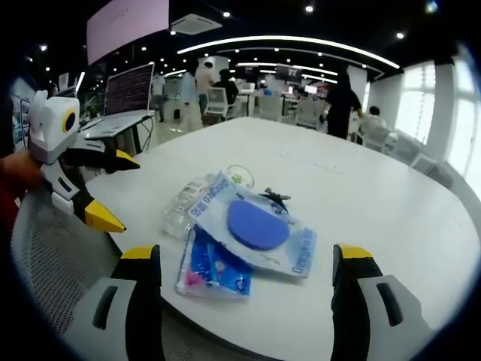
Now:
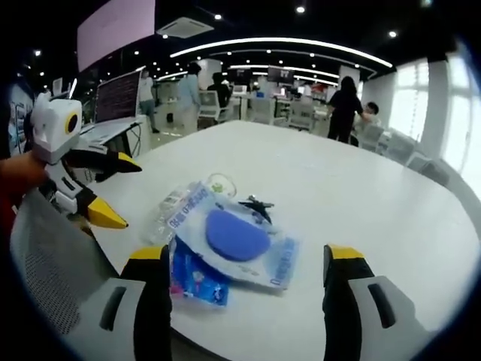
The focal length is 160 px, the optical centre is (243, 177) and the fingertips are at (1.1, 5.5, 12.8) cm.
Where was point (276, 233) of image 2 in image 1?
[294, 223]
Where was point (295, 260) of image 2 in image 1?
[313, 250]
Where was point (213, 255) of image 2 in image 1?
[235, 244]
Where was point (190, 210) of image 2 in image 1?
[211, 200]
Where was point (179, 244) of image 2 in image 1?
[200, 233]
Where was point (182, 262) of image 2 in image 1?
[203, 251]
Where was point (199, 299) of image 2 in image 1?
[224, 288]
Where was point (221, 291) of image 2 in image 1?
[243, 280]
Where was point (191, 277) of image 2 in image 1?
[214, 266]
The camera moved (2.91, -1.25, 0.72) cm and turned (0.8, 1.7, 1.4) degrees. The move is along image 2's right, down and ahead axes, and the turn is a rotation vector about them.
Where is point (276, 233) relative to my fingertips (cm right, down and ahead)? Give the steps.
Match in image 1: (294, 223)
Lens distortion: too large to triangulate
Depth ≈ 25.7 cm
Right of the camera ≈ 5.6 cm
Down from the camera ≈ 9.6 cm
Offset = (right, down, depth) - fingertips = (5.6, 9.6, 25.7) - (1.1, 5.5, 12.8) = (4.5, 4.1, 12.9) cm
Is that point where the fingertips would close? no
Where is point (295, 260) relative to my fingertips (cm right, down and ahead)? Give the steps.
Match in image 1: (313, 250)
Lens distortion: too large to triangulate
Depth ≈ 23.5 cm
Right of the camera ≈ 8.9 cm
Down from the camera ≈ 14.2 cm
Offset = (right, down, depth) - fingertips = (8.9, 14.2, 23.5) - (1.1, 5.5, 12.8) = (7.8, 8.7, 10.7) cm
Is that point where the fingertips would close? no
